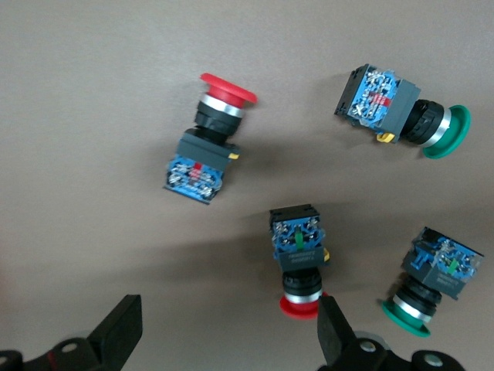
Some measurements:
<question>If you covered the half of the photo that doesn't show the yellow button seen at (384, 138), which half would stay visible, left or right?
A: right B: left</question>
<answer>A</answer>
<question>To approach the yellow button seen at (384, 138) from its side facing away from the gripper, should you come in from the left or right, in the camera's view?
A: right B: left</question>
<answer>A</answer>
